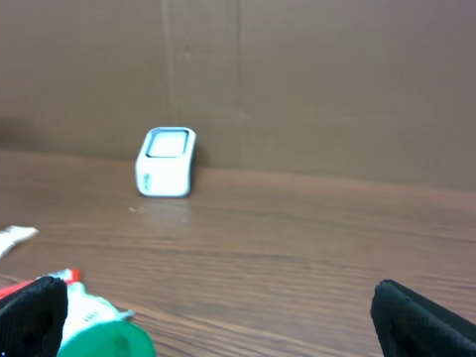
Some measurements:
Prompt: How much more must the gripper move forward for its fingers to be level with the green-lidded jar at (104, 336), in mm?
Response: 72

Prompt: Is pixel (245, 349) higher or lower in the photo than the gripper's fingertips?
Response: lower

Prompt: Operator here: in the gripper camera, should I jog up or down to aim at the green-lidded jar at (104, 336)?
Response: down

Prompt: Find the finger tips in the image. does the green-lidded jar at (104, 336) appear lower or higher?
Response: lower

